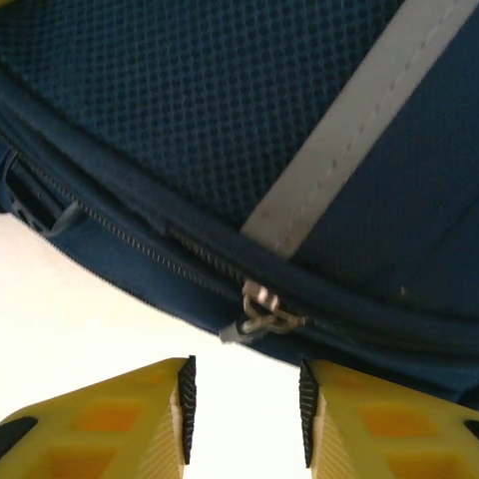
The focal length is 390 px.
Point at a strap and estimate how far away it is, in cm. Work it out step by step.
Location: (423, 27)
Endpoints: (337, 99), (382, 132)
Size in pixels = √((382 − 337)² + (132 − 99)²) = 56 px
Physical size ≈ 1.1 cm
Distance = focal length × physical size ÷ size in pixels = 390 × 1.1 ÷ 56 = 7.7 cm
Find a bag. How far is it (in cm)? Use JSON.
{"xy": [323, 180], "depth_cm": 7.4}
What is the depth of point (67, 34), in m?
0.081
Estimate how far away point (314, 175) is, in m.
0.074
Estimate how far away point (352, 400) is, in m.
0.071
